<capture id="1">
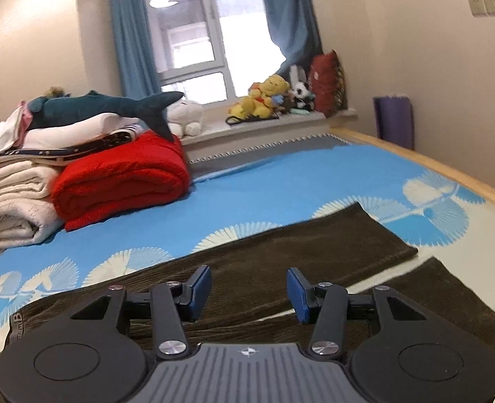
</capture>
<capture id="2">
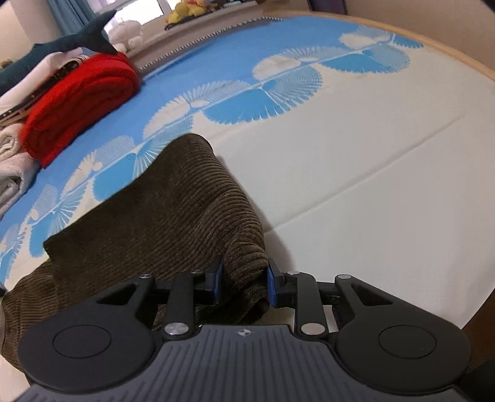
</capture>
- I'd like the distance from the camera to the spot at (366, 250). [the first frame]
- 46.5cm.
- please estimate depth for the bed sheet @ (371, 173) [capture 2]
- 23.8cm.
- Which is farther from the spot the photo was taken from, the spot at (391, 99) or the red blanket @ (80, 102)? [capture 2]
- The red blanket @ (80, 102).
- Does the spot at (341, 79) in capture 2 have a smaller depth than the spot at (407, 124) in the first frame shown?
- Yes.
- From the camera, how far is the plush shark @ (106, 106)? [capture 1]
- 96.9cm.
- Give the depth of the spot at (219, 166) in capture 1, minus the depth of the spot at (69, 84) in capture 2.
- 66.6cm.
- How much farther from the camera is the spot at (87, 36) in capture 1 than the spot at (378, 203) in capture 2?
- 94.3cm.
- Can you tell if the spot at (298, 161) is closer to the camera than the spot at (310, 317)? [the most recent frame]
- No.
